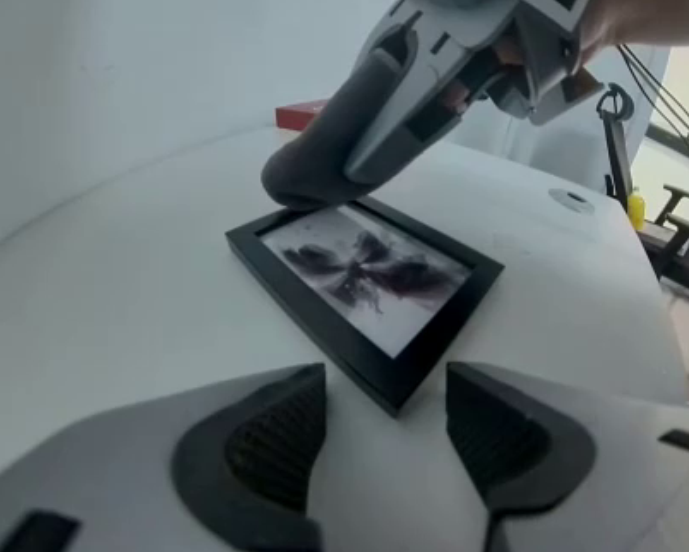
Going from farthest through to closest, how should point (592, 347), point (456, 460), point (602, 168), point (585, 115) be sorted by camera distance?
point (602, 168) → point (585, 115) → point (592, 347) → point (456, 460)

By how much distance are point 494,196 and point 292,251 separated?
224 millimetres

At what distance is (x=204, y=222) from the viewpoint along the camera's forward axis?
20.8cm

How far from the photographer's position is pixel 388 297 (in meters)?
0.141

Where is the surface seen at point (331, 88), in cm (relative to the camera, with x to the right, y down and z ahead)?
(-4.1, -42.3, 49.9)

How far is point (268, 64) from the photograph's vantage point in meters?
0.367

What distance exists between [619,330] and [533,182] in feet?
0.806

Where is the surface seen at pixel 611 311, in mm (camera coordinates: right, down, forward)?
(184, 32, 126)

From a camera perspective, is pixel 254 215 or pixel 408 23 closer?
pixel 408 23

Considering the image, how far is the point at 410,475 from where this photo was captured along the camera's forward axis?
8.5 centimetres

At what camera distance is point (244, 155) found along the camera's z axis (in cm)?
32.3

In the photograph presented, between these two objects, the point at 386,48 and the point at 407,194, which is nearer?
the point at 386,48

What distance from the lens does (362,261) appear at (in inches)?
6.39

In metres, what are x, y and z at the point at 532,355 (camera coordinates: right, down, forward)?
(0.098, 0.046, 0.115)

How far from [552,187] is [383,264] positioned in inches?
11.83

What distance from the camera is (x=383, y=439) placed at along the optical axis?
96 millimetres

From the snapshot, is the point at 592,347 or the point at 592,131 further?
the point at 592,131

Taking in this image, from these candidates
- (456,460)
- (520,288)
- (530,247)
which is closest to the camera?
(456,460)

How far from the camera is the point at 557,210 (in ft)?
0.745

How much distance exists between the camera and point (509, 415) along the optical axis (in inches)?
2.29

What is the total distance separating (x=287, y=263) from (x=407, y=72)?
128mm

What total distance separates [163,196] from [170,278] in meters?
0.141

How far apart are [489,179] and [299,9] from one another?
1.533 ft
